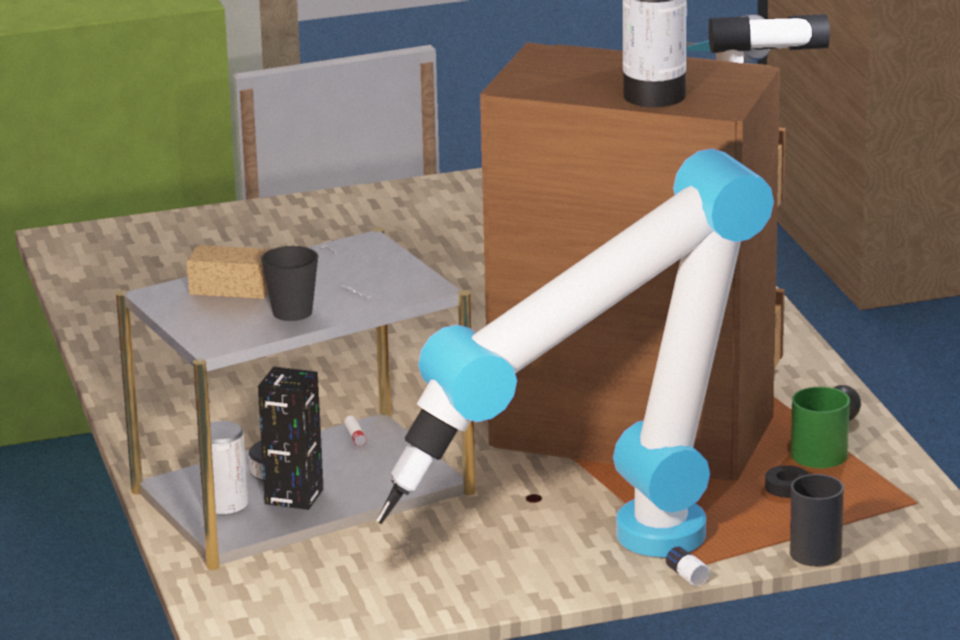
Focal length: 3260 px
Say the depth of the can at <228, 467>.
4.62 m
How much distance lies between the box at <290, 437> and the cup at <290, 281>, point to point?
0.25 m
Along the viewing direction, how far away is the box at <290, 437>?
4.62 m
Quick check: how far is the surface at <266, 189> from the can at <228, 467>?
2.04 m
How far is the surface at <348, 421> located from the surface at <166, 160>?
1.97 m
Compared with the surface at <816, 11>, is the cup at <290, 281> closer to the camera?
Yes
